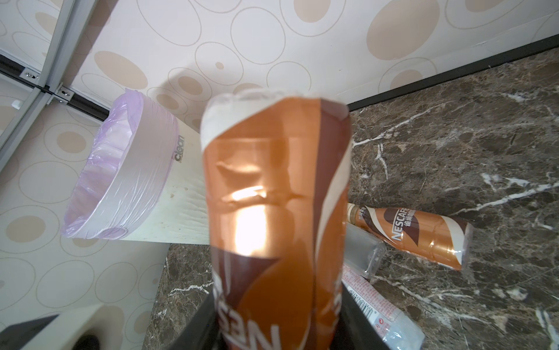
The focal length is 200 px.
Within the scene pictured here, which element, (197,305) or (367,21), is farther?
(197,305)

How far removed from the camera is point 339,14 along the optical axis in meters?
0.321

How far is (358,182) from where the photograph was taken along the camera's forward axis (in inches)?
14.85

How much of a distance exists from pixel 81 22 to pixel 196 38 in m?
0.185

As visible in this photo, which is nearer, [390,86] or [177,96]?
[390,86]

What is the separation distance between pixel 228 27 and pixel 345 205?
409 mm

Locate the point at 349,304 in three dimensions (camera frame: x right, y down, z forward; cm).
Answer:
(2.6, 4.6, 7.3)

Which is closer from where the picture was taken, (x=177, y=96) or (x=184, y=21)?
(x=184, y=21)

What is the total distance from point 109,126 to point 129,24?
198 mm

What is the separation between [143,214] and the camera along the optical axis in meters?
0.312

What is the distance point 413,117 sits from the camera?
1.185 ft

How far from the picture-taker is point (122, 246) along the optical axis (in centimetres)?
61.5

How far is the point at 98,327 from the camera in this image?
0.325 ft

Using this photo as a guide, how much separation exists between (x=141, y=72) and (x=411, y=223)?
2.033 ft

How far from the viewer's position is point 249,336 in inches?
2.37

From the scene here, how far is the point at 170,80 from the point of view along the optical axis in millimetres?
487

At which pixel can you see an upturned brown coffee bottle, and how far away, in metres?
[265, 197], 0.053 metres

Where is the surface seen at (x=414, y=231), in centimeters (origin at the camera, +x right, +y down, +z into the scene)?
(17.5, 7.1, 25.3)
